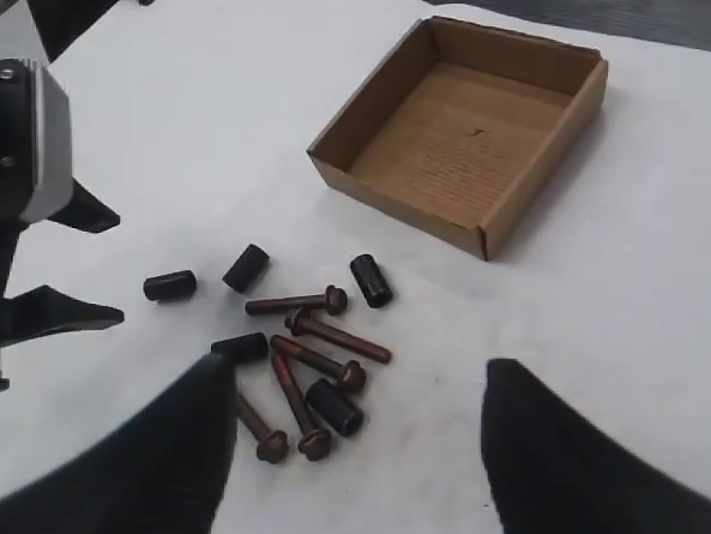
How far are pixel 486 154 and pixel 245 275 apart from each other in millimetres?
196

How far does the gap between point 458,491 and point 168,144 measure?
402 millimetres

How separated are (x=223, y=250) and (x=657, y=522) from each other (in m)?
0.42

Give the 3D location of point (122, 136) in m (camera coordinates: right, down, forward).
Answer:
(-0.229, -0.129, 0.581)

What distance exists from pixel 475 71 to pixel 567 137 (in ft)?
0.39

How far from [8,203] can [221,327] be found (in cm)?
20.0

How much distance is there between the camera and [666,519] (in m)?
0.07

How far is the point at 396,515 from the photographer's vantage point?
324mm

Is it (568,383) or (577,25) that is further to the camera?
(577,25)

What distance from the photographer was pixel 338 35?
0.55m

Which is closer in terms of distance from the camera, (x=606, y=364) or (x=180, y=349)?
(x=606, y=364)

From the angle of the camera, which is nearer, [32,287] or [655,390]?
[655,390]

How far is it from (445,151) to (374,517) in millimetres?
254

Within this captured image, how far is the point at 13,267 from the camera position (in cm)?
53.2

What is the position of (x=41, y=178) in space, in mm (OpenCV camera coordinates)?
(-126, -36, 240)

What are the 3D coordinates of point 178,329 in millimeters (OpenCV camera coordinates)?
(-130, 45, 436)

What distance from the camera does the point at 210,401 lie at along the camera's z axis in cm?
9.8

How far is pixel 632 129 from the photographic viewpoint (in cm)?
39.7

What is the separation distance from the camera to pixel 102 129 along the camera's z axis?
0.60m

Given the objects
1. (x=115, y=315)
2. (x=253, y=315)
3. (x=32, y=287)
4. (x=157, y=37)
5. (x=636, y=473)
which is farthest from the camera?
(x=157, y=37)

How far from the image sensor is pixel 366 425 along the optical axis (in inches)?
13.94

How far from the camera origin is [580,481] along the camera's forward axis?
0.248 ft

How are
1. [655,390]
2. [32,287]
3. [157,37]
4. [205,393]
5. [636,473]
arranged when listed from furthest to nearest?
1. [157,37]
2. [32,287]
3. [655,390]
4. [205,393]
5. [636,473]
